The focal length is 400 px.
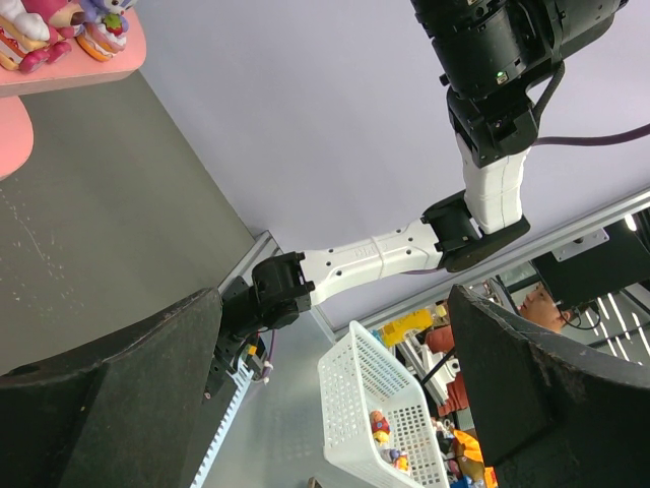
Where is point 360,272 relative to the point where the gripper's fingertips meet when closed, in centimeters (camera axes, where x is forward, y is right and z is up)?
(38.5, 3.9, -1.9)

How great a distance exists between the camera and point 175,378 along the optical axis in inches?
4.28

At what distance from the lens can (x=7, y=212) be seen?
1.239 feet

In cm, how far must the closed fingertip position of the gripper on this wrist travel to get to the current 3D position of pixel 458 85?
22.7

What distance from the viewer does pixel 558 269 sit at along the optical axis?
94.5cm

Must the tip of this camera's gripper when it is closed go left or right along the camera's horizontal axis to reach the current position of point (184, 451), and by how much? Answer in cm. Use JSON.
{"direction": "left", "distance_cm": 4.4}

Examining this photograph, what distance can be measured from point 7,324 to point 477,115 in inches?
17.15

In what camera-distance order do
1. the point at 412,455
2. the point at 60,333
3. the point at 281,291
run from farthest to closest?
the point at 412,455 > the point at 281,291 > the point at 60,333

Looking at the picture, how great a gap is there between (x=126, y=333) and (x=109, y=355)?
0.047ft

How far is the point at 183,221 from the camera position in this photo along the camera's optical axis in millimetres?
623

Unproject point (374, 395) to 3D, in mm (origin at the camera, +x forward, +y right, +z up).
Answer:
(903, 100, -344)

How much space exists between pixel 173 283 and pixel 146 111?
1.064 feet

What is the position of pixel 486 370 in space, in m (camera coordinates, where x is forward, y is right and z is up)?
(0.110, 0.043, -0.035)

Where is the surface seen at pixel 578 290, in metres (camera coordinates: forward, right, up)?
(0.936, 0.590, -0.108)

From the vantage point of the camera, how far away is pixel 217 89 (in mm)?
753

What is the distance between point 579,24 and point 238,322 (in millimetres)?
488

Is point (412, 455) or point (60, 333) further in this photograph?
point (412, 455)

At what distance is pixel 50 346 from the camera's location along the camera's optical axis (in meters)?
0.36

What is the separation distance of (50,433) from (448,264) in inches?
20.77

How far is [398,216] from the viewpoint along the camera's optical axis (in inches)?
32.01

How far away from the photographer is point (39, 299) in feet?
1.20

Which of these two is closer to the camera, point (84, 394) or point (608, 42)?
point (84, 394)

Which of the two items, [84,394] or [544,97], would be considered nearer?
[84,394]

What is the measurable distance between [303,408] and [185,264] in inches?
12.26

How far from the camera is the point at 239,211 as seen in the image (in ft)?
2.71

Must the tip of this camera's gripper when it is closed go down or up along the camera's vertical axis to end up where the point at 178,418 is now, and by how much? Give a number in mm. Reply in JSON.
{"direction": "down", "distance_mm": 29}

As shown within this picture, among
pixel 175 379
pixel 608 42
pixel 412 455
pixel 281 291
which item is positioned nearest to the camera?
pixel 175 379
